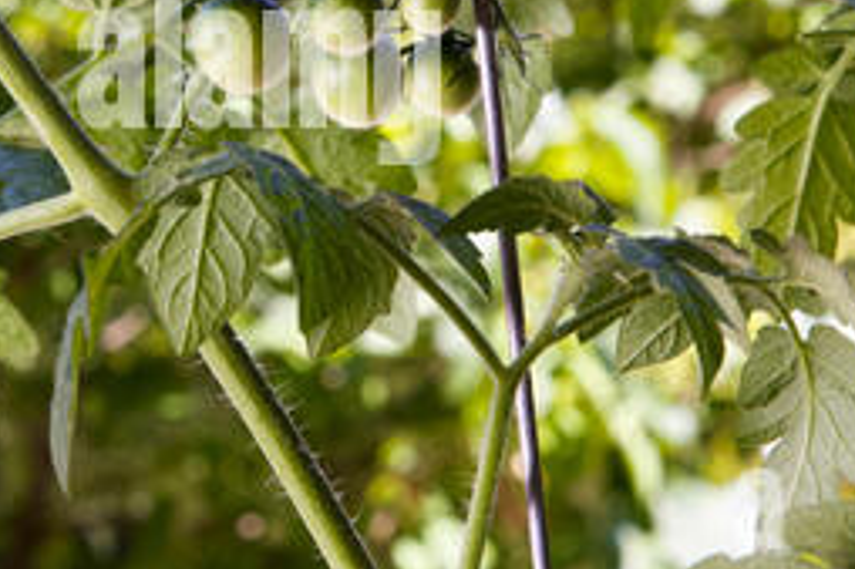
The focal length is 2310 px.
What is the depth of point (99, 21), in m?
0.569
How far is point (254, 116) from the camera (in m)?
0.578
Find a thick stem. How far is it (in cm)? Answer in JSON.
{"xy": [291, 459], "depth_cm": 47.1}
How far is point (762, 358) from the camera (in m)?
0.490
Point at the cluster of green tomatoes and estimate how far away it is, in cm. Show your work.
Pixel: (348, 42)
Endpoints: (186, 35), (472, 48)
Size in pixels = sqrt((472 - 186)**2 + (48 - 35)**2) = 286 px
True size ~ 6.0 cm
Depth = focal length * true size / size in pixels = 2310 * 6.0 / 286 = 48.5 cm
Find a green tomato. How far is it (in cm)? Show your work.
Pixel: (240, 42)
Endpoints: (210, 1), (274, 85)
Size in pixels = sqrt((274 - 210)**2 + (85 - 1)**2) = 106 px
True size ~ 2.2 cm
Depth = focal length * true size / size in pixels = 2310 * 2.2 / 106 = 47.9 cm
